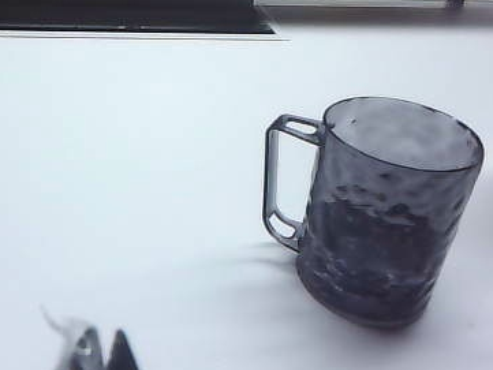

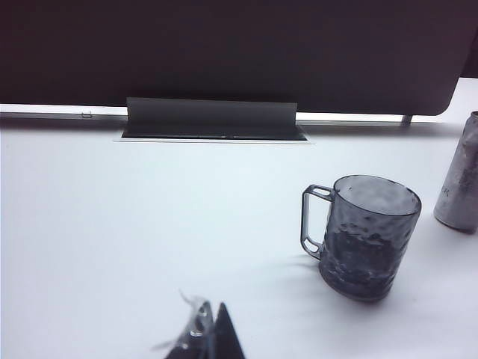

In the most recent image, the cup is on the right.
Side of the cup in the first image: right.
